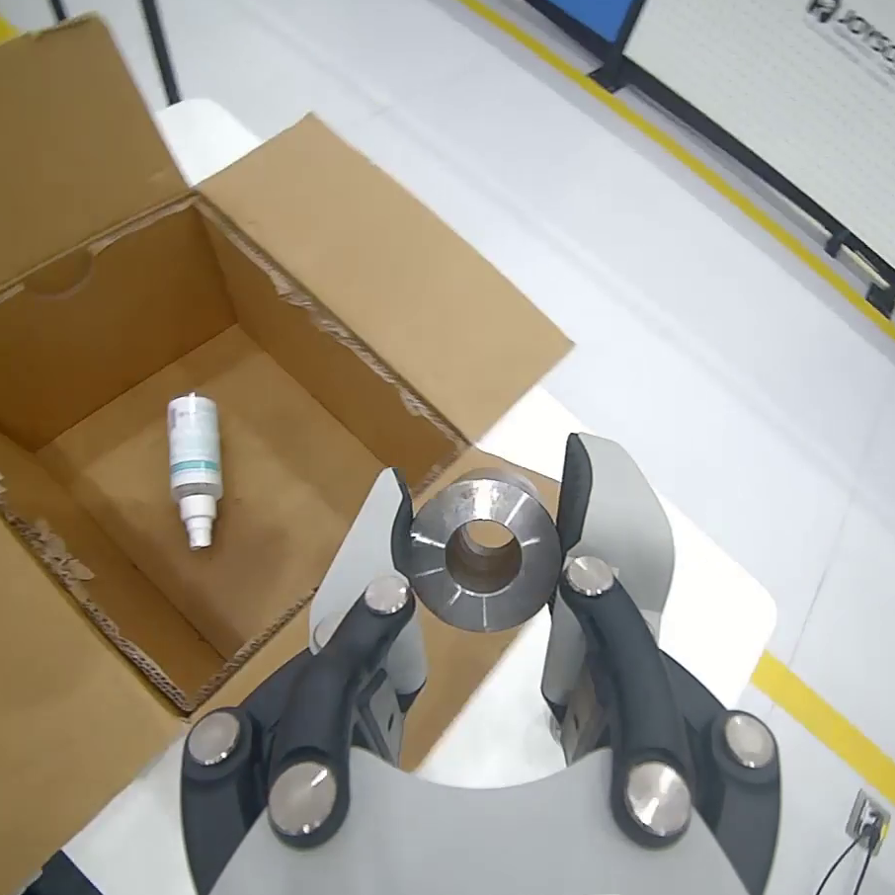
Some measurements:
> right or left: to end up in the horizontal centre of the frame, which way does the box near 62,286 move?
right
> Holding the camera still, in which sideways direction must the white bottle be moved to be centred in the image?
right
